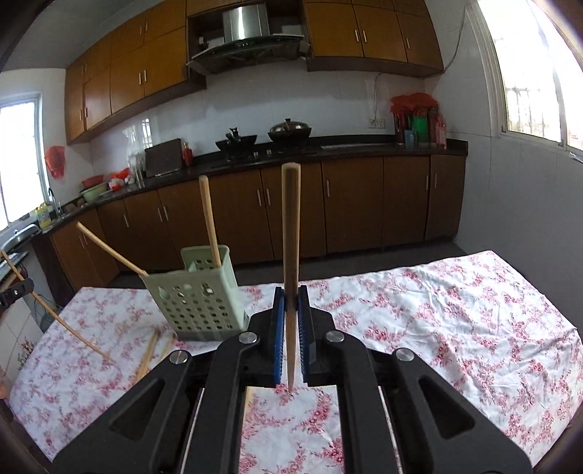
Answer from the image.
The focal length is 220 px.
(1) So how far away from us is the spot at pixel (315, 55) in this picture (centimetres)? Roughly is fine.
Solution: 113 centimetres.
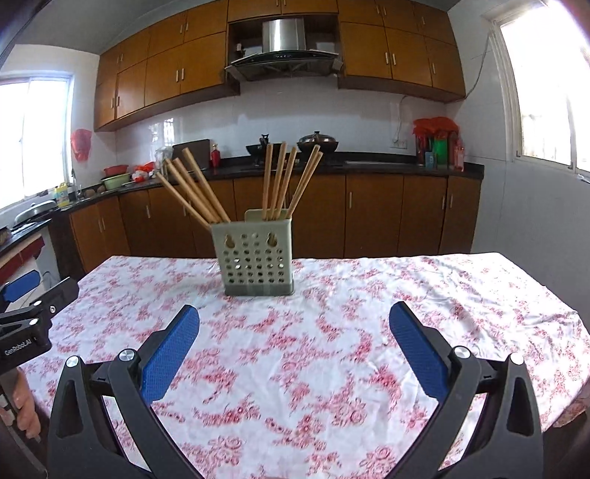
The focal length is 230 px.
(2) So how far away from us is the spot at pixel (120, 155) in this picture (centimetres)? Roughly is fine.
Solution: 190 centimetres.
